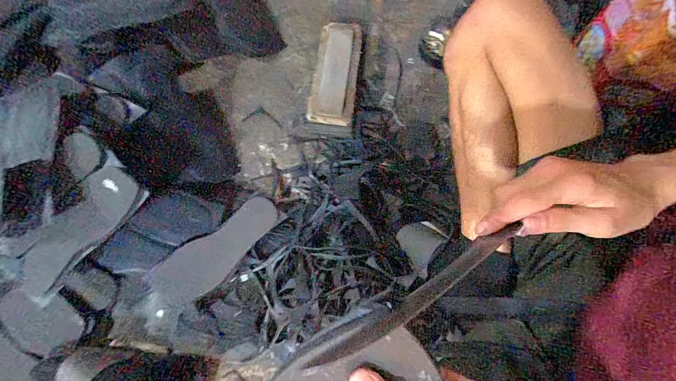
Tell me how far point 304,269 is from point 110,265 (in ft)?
1.117

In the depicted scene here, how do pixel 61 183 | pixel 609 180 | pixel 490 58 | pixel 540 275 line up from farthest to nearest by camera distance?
pixel 61 183 > pixel 490 58 > pixel 540 275 > pixel 609 180

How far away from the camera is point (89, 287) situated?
55.4 cm

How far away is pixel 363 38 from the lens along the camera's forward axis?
70.2 centimetres

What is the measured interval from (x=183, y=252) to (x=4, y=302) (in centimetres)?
27.6

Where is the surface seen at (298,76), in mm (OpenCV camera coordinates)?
(-87, -249, 703)

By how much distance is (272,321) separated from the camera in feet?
1.770

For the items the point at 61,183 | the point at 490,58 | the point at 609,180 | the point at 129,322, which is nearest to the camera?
the point at 609,180

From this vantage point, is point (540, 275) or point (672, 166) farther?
point (540, 275)

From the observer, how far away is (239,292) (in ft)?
1.880

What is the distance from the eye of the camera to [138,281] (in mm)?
573

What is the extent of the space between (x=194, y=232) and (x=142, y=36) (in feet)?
1.354

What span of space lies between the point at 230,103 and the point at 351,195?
1.072ft

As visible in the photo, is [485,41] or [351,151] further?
[351,151]

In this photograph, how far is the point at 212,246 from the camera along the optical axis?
1.905 ft

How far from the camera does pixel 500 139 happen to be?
1.394 ft

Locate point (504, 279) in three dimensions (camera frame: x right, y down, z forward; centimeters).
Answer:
(20.5, 11.0, 39.7)

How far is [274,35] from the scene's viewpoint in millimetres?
729

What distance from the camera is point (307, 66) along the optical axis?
70.5cm

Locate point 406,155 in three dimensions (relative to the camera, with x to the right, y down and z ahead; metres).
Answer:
(0.135, -0.069, 0.642)

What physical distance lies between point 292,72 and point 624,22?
0.606 meters

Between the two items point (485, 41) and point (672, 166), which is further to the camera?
point (485, 41)

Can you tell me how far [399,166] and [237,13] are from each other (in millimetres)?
491
